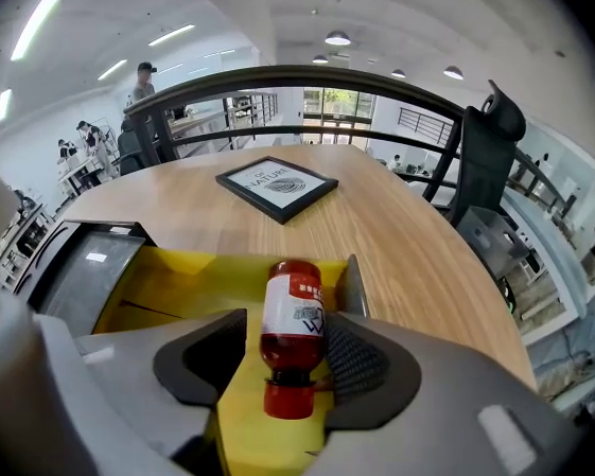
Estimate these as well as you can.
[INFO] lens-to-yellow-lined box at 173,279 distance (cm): 15.0
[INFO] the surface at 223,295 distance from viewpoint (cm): 14.6
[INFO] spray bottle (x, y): no spray bottle in view
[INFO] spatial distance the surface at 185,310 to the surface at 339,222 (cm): 21.9
